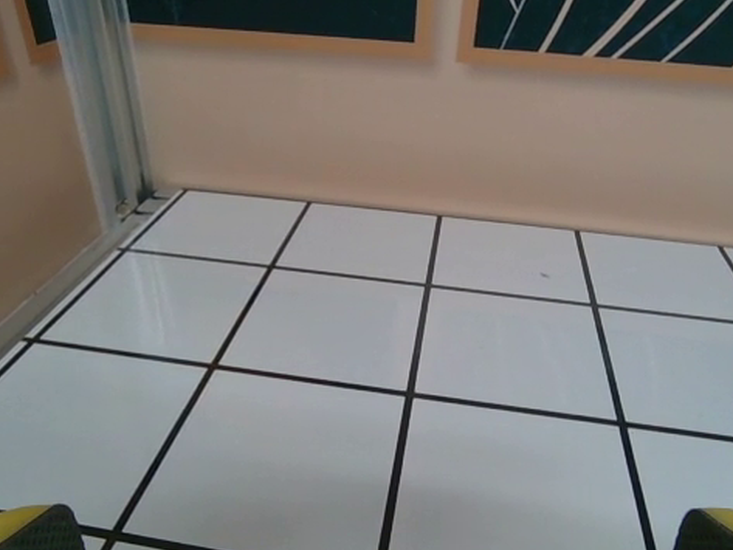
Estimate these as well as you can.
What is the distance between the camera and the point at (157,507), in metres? Roughly 0.233 m from the viewpoint.
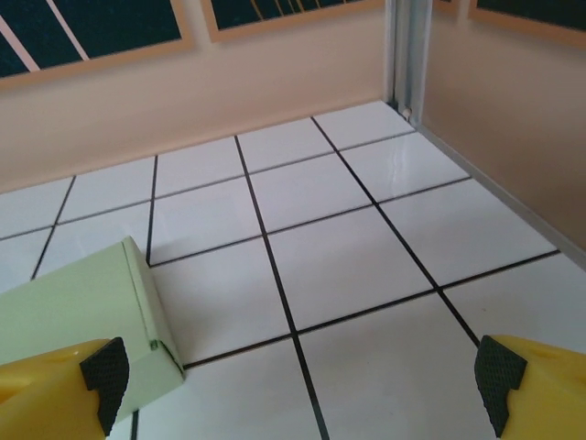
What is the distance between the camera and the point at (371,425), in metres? Roughly 0.184 m from the viewpoint.
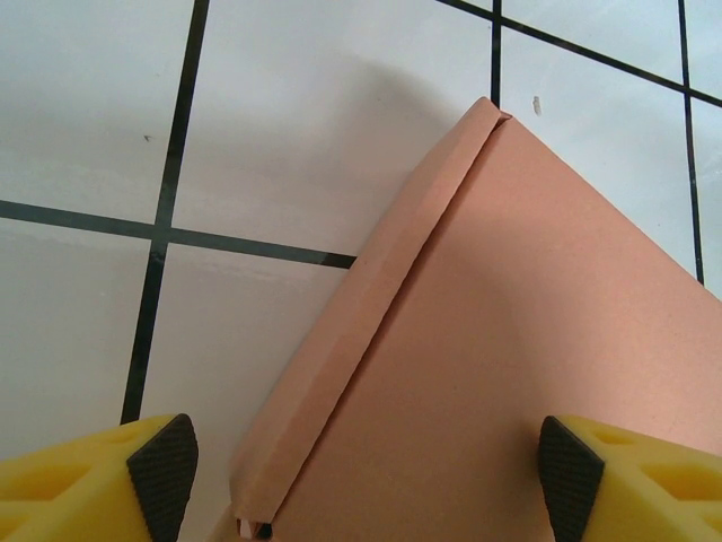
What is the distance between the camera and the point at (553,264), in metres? Roughly 0.103 m from the viewpoint.
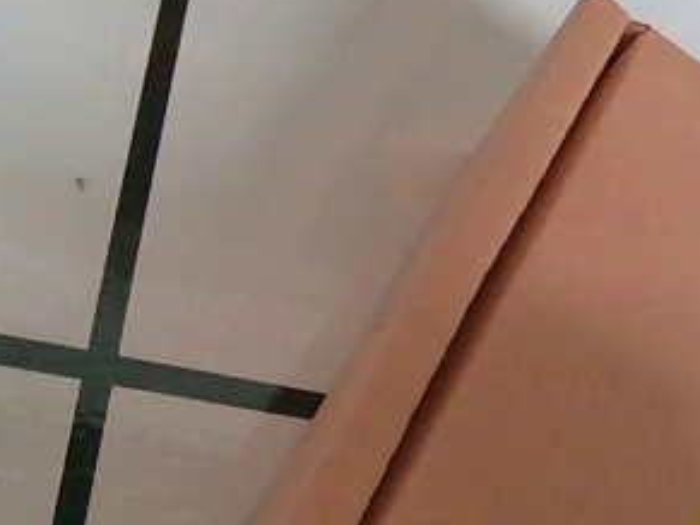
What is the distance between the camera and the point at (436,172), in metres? Roughly 0.148 m from the viewpoint.
